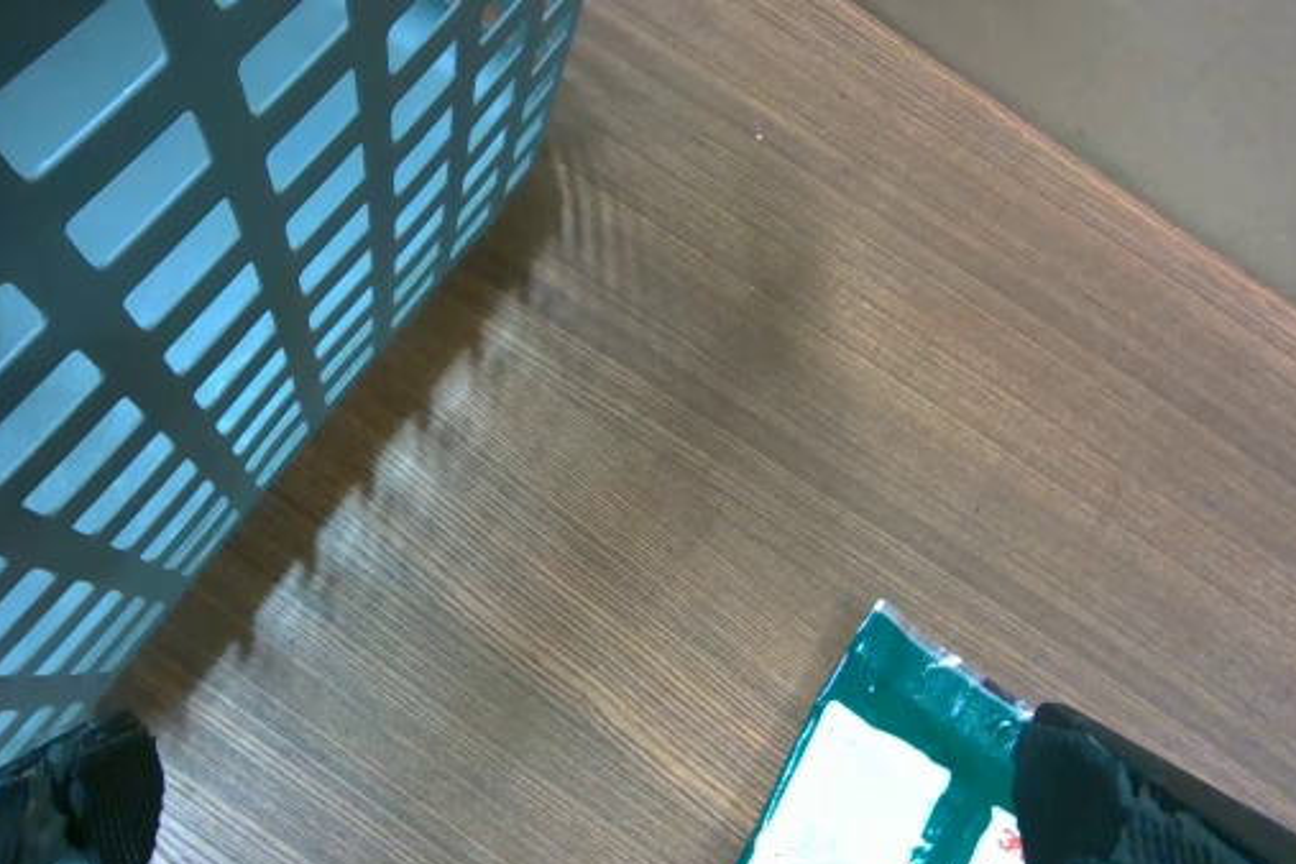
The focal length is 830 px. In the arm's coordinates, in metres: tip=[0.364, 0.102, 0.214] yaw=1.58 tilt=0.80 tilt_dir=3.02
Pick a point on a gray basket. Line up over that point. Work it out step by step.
Gray basket: at (134, 205)
Where the gripper would land: (511, 749)
Error right in the image ≈ -0.069 m
Error up in the image ≈ 0.078 m
Image right, in the arm's axes = (cos(yaw), sin(yaw)) = (cos(1.58), sin(1.58)) = (-0.009, 1.000)
Image up, in the arm's axes = (-sin(yaw), cos(yaw)) = (-1.000, -0.009)
Move = error right × image right + error up × image up = -0.069 × (-0.009, 1.000) + 0.078 × (-1.000, -0.009) = (-0.077, -0.070) m
Target = tip + move = (0.364, 0.102) + (-0.077, -0.070) = (0.287, 0.032) m
Distance to move = √((-0.077)² + (-0.070)²) = 0.104 m
Already lined up (within 0.02 m)? 0.104 ≥ 0.02, so no
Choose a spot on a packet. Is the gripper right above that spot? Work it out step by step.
Packet: at (888, 842)
Where the gripper would land: (511, 749)
Error right in the image ≈ 0.146 m
Error up in the image ≈ -0.034 m
Image right, in the arm's axes = (cos(yaw), sin(yaw)) = (cos(1.58), sin(1.58)) = (-0.009, 1.000)
Image up, in the arm's axes = (-sin(yaw), cos(yaw)) = (-1.000, -0.009)
Move = error right × image right + error up × image up = 0.146 × (-0.009, 1.000) + (-0.034) × (-1.000, -0.009) = (0.033, 0.146) m
Target = tip + move = (0.364, 0.102) + (0.033, 0.146) = (0.397, 0.248) m
Distance to move = √(0.033² + 0.146²) = 0.150 m
Lined up (within 0.02 m)? 0.150 ≥ 0.02, so no
